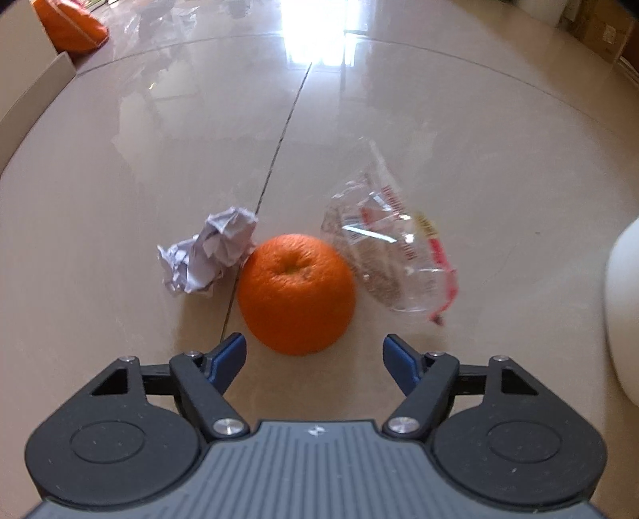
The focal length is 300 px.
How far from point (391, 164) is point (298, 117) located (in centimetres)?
9.5

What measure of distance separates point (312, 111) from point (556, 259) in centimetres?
25.4

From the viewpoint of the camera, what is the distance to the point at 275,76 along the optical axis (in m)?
0.27

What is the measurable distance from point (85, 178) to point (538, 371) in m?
0.45

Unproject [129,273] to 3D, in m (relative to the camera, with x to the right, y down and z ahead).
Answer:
(-0.143, 0.004, 0.201)

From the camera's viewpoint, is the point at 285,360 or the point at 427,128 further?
the point at 427,128

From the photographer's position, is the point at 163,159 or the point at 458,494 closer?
the point at 458,494

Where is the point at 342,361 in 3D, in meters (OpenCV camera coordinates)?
(0.017, 0.056, 0.174)

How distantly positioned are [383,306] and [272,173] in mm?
132

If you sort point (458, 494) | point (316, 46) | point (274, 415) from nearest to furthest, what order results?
point (458, 494) < point (274, 415) < point (316, 46)

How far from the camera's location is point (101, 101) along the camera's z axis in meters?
0.28

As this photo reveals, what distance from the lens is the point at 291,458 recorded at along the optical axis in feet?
0.17

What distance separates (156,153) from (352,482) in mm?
291

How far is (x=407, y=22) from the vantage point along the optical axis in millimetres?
321

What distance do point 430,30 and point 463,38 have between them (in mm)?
57

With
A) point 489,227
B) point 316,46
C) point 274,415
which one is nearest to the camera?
point 274,415

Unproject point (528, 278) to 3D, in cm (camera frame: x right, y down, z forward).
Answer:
(16.5, 0.8, 18.8)

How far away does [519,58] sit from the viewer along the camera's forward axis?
32.3 cm

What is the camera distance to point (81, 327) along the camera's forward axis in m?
0.19

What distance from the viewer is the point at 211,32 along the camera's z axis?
314 mm

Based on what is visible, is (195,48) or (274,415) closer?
(274,415)

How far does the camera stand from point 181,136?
245mm

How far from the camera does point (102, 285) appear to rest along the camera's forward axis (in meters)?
0.20
